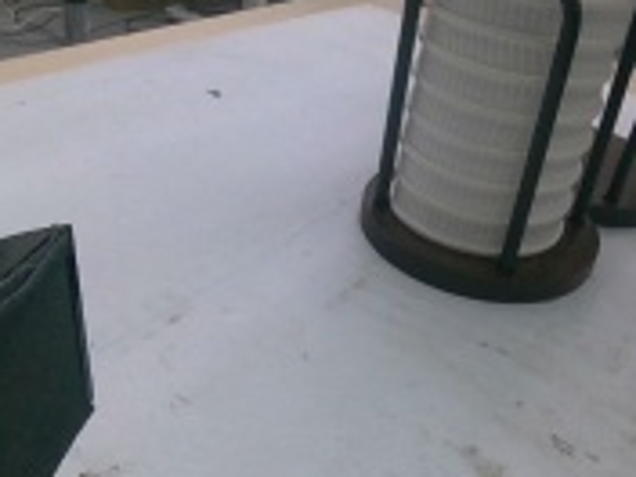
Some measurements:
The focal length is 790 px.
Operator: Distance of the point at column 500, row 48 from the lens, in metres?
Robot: 0.275 metres
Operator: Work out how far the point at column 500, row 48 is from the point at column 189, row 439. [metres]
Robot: 0.168 metres
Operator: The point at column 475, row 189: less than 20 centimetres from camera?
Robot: no
